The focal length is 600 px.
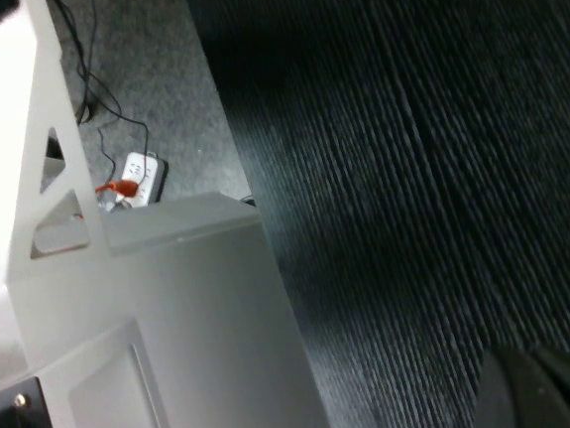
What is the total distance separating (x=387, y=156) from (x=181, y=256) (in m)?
0.42

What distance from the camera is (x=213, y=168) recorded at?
1.24m

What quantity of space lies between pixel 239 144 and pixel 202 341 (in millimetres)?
349

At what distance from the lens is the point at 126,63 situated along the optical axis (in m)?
1.32

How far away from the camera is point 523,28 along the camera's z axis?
0.39m

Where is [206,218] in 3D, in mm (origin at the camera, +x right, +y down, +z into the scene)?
(-128, 8, 974)

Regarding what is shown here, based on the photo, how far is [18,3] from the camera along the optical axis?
0.44 m

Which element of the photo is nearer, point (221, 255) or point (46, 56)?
point (46, 56)

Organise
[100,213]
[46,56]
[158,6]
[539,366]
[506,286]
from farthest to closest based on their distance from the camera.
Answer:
[158,6] → [100,213] → [46,56] → [506,286] → [539,366]

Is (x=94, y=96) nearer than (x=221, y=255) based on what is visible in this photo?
No

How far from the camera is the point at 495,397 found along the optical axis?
0.335 ft

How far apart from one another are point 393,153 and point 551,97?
10.2 cm

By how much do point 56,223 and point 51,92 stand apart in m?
0.18

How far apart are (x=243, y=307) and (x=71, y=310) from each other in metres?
0.31

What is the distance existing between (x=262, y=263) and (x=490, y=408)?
0.85 m

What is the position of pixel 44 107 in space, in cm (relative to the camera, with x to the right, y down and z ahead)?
(-18.9, -8.3, 47.2)

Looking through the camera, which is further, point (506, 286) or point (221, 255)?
point (221, 255)

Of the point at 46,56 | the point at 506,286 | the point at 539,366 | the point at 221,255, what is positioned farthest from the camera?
the point at 221,255

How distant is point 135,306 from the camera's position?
2.142 ft

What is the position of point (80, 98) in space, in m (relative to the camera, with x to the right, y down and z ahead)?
(-0.461, -0.260, 1.360)

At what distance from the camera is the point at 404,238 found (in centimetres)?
40.9

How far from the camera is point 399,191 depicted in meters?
0.41

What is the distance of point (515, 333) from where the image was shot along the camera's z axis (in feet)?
1.26
